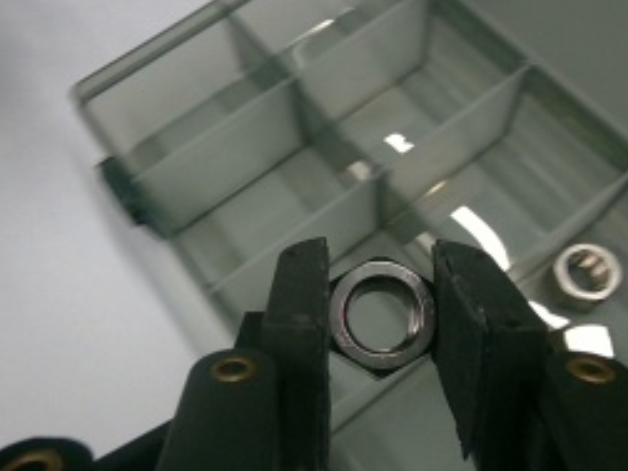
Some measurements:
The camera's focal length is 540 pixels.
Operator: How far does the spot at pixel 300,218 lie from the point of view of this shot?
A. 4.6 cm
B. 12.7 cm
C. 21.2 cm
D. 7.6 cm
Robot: C.
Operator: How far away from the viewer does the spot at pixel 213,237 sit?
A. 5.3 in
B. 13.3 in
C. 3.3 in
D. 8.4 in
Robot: D.
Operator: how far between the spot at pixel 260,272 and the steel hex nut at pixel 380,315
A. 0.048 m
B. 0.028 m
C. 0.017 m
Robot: A.
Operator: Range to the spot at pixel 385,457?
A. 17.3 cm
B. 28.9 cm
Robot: A.
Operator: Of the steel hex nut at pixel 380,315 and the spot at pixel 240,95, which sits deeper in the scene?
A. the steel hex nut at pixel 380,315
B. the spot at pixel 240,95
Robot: B.
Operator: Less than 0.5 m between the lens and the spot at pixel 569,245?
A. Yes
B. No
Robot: A.
